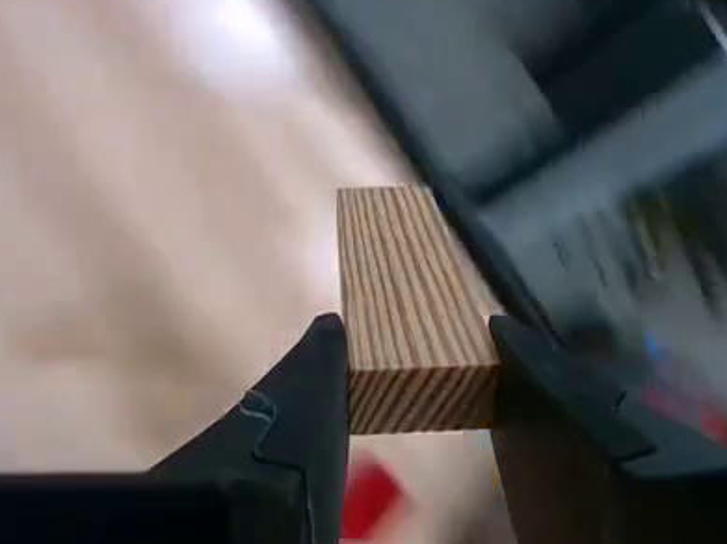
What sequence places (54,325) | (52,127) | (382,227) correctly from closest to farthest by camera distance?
(382,227) < (54,325) < (52,127)

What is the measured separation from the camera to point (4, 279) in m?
0.269

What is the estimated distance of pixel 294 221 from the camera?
0.377 m

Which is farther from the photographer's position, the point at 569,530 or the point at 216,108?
the point at 216,108

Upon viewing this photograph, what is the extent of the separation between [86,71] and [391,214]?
0.265 m

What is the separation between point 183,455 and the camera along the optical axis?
6.2cm

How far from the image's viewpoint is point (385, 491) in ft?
1.039

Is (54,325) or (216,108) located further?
(216,108)

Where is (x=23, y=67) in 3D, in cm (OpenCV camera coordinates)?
(-17.8, -10.7, 31.3)

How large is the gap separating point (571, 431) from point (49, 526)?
0.177ft

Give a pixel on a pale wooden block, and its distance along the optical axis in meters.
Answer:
[417,309], 0.108 meters

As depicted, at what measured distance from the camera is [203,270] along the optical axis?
32.8 centimetres

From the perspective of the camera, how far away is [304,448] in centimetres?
6.4

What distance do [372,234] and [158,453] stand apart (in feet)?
0.632

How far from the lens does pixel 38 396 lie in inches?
10.21

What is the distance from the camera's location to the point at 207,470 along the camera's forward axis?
5.9cm

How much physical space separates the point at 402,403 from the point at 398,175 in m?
0.371

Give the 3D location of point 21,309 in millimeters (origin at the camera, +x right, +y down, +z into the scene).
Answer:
(-151, 16, 269)
